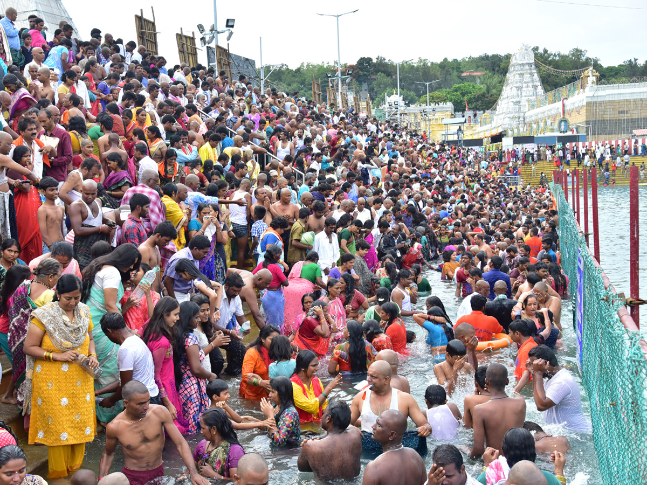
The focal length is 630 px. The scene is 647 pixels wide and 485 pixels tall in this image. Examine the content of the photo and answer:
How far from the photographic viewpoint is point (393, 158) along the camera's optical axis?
78.2 ft

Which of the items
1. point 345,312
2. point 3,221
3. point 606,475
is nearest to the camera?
point 606,475

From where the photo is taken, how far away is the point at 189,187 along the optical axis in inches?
375

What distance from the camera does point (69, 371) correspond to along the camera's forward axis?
518 centimetres

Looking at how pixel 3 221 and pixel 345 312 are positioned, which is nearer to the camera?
pixel 3 221

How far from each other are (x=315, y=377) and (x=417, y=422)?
1.52m

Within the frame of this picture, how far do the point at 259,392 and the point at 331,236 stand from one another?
4.09m

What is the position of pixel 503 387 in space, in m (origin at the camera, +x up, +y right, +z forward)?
(-1.31, 1.63, 5.73)

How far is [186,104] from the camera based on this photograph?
15211 mm

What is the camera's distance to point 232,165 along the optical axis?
12.5 m

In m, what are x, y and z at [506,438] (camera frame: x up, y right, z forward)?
(-1.50, 1.40, 4.84)

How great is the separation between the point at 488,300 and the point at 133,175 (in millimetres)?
6222

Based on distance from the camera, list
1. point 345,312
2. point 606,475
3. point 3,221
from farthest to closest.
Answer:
point 345,312
point 3,221
point 606,475

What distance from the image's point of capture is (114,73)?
13.1 metres

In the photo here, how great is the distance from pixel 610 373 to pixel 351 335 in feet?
10.8

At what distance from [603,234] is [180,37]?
22293mm

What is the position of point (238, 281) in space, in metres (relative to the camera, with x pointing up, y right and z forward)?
(-0.47, -1.03, 7.66)

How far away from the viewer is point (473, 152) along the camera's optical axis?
60.7m

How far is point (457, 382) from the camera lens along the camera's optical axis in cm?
745

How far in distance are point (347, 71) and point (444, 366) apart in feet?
156

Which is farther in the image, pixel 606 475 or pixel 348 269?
pixel 348 269

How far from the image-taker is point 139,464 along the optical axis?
5105mm

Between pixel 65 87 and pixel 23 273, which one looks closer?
pixel 23 273
